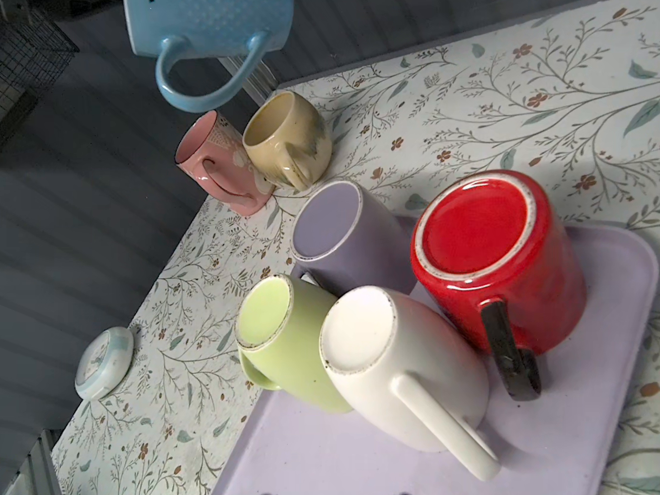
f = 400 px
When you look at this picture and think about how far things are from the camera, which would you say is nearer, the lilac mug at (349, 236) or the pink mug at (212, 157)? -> lilac mug
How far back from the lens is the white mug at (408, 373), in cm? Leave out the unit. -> 20.7
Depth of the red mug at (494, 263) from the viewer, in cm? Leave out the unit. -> 20.9
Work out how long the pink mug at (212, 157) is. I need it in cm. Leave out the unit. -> 14.2
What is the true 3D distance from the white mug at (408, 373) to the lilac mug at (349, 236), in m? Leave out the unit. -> 0.117
